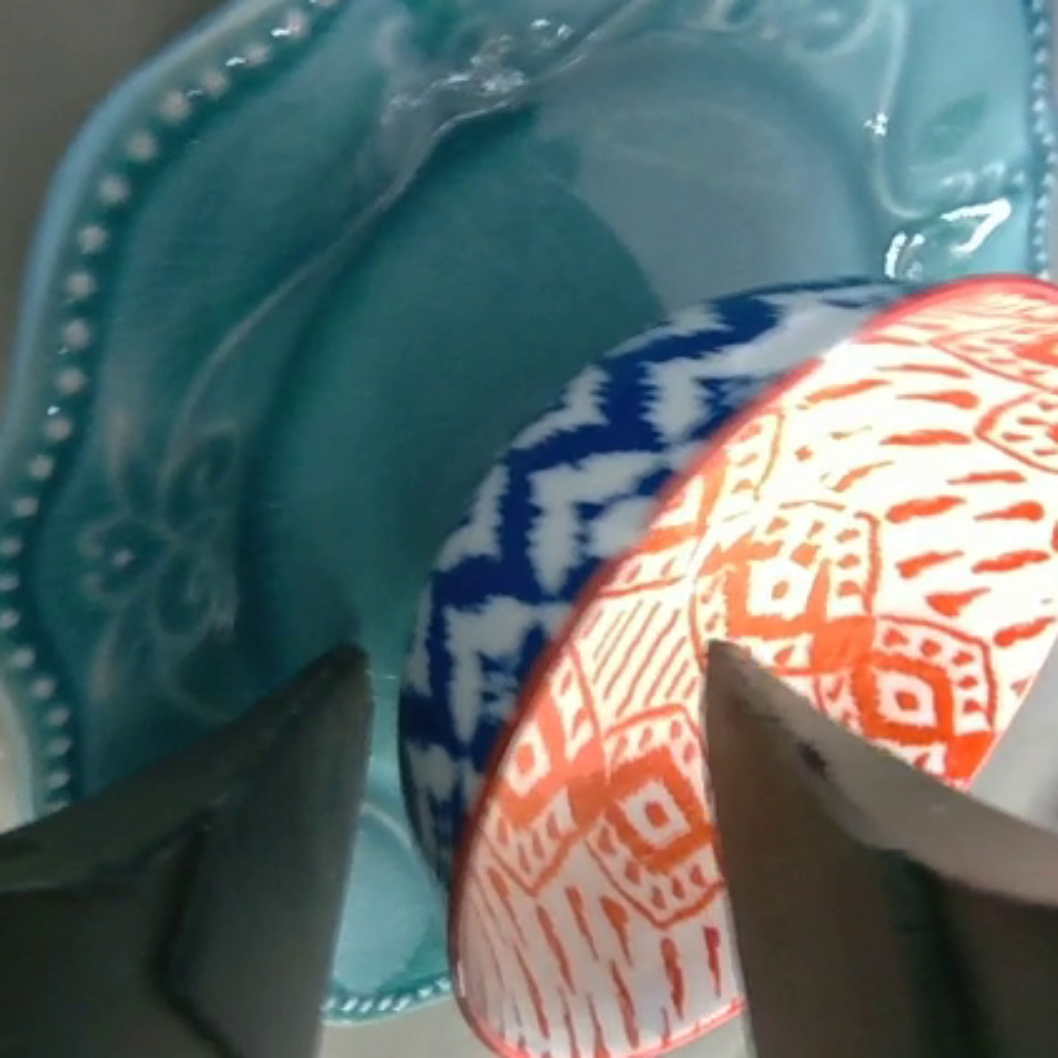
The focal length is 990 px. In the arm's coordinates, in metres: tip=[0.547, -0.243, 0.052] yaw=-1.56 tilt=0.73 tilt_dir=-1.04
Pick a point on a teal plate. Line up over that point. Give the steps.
Teal plate: pixel (446, 159)
Going straight down, the gripper lands at: (435, 588)
Gap right in the image ≈ -0.002 m
Gap up in the image ≈ 0.071 m
Image right, in the arm's axes = (cos(yaw), sin(yaw)) = (cos(-1.56), sin(-1.56)) = (0.011, -1.000)
Image up, in the arm's axes = (-sin(yaw), cos(yaw)) = (1.000, 0.011)
Move = gap right × image right + gap up × image up = -0.002 × (0.011, -1.000) + 0.071 × (1.000, 0.011) = (0.071, 0.003) m
New position = tip + move = (0.547, -0.243) + (0.071, 0.003) = (0.618, -0.240) m
Distance to move = √(0.071² + 0.003²) = 0.071 m
Lined up to begin with (within 0.02 m)? 0.071 ≥ 0.02, so no
